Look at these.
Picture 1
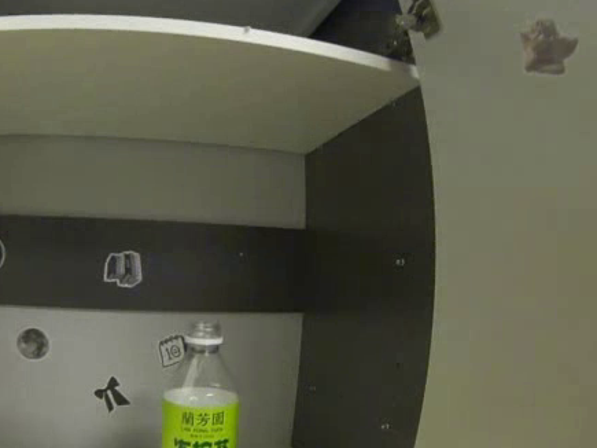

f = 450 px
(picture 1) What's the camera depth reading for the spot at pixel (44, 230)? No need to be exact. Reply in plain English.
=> It's 446 mm away.
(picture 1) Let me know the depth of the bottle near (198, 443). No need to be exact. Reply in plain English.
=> It's roughly 288 mm from the lens.
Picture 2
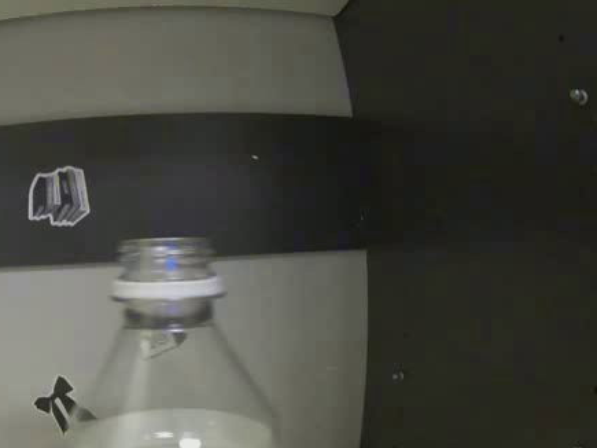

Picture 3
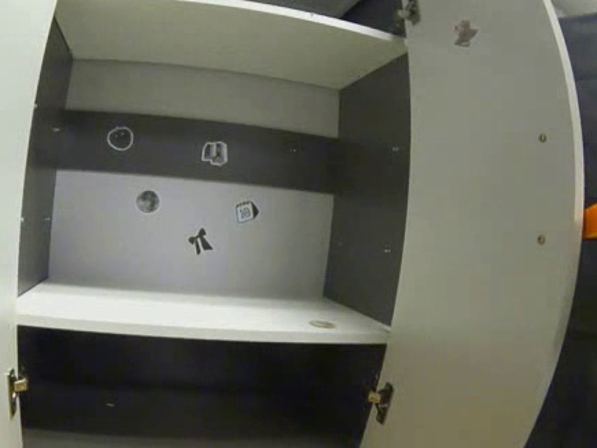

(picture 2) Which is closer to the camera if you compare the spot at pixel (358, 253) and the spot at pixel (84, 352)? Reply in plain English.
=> The closer one is the spot at pixel (84, 352).
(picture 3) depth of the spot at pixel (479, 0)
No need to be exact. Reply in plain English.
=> Depth: 426 mm.
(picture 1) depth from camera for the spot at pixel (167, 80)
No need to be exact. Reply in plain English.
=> Close to 361 mm.
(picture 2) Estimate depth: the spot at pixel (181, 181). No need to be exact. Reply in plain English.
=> The spot at pixel (181, 181) sits about 299 mm away.
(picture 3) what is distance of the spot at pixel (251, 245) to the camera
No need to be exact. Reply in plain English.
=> Roughly 781 mm.
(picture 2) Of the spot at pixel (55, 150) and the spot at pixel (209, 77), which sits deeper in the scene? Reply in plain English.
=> The spot at pixel (209, 77), it's more distant.
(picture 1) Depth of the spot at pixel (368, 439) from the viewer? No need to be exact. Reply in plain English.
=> The spot at pixel (368, 439) sits about 366 mm away.
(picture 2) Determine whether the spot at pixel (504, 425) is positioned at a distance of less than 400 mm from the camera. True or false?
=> true
